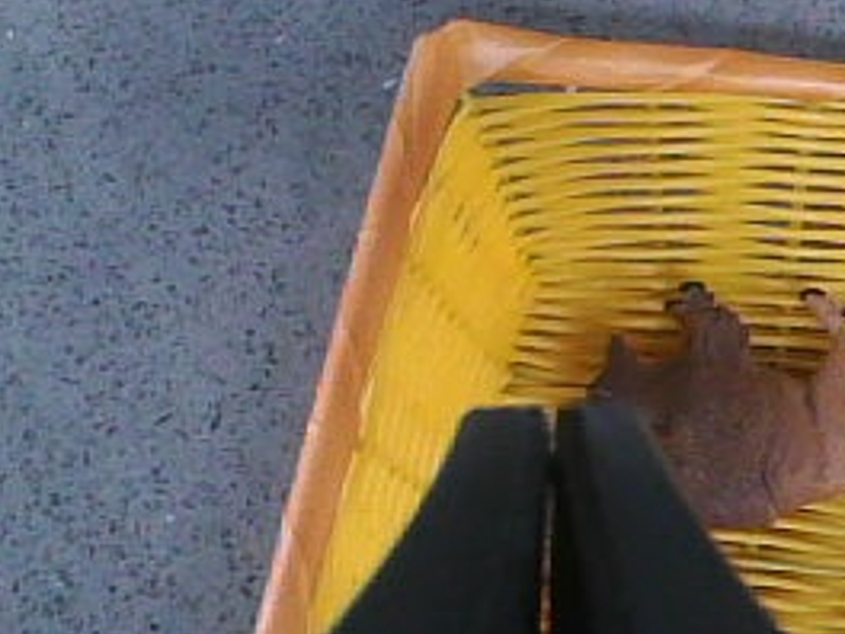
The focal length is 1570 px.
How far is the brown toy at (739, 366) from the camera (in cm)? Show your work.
Physical size ≈ 6.4 cm
Endpoints: (683, 290), (832, 494)
Size in pixels = √((832 - 683)² + (494 - 290)²) = 253 px
Depth = focal length × physical size / size in pixels = 1570 × 6.4 / 253 = 39.7 cm
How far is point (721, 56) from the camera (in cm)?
41.5
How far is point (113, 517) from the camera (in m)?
0.416
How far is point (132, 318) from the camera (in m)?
0.442
